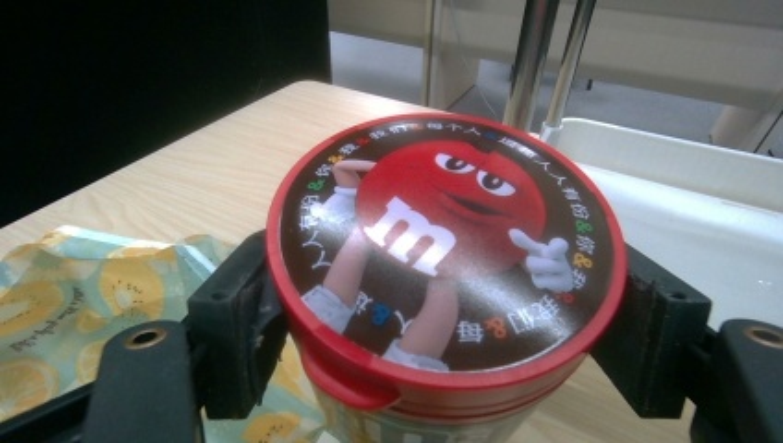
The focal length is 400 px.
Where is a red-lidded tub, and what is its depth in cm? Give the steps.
Pixel: (444, 239)
Endpoints: (274, 276), (623, 276)
Size in pixels = 623 − 274 = 349 px
Physical size ≈ 6.2 cm
Distance = focal length × physical size ÷ size in pixels = 400 × 6.2 ÷ 349 = 7.1 cm
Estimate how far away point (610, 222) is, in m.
0.080
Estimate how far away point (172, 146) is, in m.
0.448
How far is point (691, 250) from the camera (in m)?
0.290
